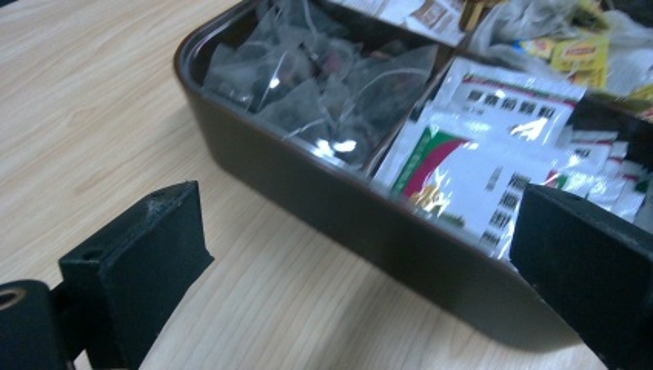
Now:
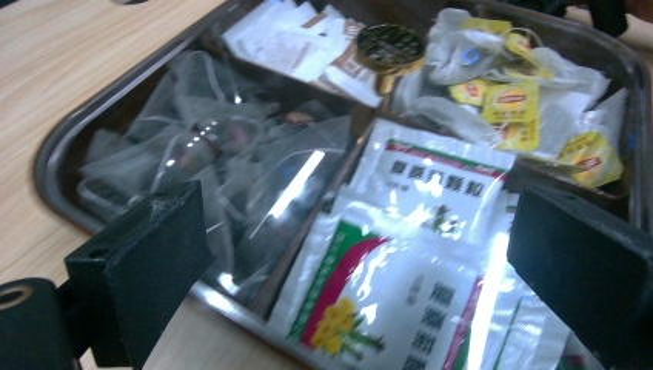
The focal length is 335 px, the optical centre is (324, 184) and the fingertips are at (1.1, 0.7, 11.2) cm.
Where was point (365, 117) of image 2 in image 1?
[445, 55]
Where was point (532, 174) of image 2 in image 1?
[599, 108]
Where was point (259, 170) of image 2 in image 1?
[349, 91]
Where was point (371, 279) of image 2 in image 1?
[453, 172]
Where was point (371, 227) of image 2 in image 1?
[454, 132]
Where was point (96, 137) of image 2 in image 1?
[216, 50]
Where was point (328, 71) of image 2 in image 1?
[409, 20]
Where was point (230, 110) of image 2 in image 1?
[324, 41]
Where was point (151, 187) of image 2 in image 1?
[265, 92]
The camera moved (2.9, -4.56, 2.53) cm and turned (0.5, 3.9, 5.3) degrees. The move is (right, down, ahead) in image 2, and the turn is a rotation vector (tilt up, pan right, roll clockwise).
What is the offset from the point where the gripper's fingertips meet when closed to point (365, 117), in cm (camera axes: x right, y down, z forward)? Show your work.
Same point in image 1: (445, 55)
Lens distortion: small
With the camera's turn undone = (445, 55) rotated by (-0.5, -3.9, -5.3) degrees = (408, 52)
Parallax in y = 52 - 117 = -65 px
Pixels from centre = 52 - 184 = -132 px
Depth = (focal length * move down - pixels from centre * move ahead) / parallax = (335 * (-4.56) - (-132) * 2.53) / (-65) = (-1527.6 - (-333.96)) / (-65) = -1193.64 / (-65) = 18.4 cm
Right of the camera = (x - centre x) * depth / focal length = (365 - 324) * 18.4 / 335 = 2.3 cm
Down from the camera = (y - centre y) * depth / focal length = (117 - 184) * 18.4 / 335 = -3.7 cm
From the fingertips = (right, down, depth) - fingertips = (2.3, -3.7, 18.4) - (1.1, 0.7, 11.2) = (1.2, -4.4, 7.2) cm
Between the fingers? no
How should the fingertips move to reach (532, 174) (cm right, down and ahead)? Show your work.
Same point in image 1: (599, 108)
Lens distortion: small
With the camera's turn undone = (599, 108) rotated by (-0.5, -3.9, -5.3) degrees = (555, 92)
Parallax in y = 92 - 174 = -82 px
Pixels from centre = 92 - 184 = -92 px
Depth = (focal length * move down - pixels from centre * move ahead) / parallax = (335 * (-4.56) - (-92) * 2.53) / (-82) = (-1527.6 - (-232.76)) / (-82) = -1294.84 / (-82) = 15.8 cm
Right of the camera = (x - centre x) * depth / focal length = (532 - 324) * 15.8 / 335 = 9.8 cm
Down from the camera = (y - centre y) * depth / focal length = (174 - 184) * 15.8 / 335 = -0.5 cm
From the fingertips = (right, down, depth) - fingertips = (9.8, -0.5, 15.8) - (1.1, 0.7, 11.2) = (8.7, -1.2, 4.6) cm
Between the fingers? no
